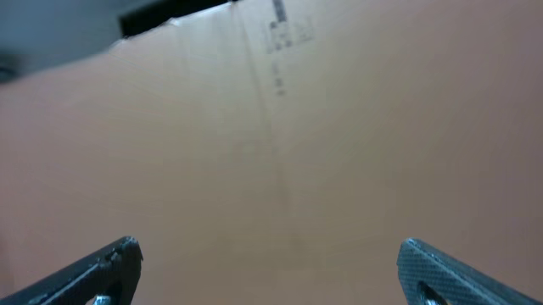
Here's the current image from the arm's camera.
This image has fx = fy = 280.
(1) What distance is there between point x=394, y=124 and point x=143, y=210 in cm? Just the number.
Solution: 63.4
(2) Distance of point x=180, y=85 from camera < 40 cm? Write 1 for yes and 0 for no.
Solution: 0
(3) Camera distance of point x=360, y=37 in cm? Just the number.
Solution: 58.9
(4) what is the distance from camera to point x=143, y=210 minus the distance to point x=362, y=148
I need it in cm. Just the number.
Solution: 10.9
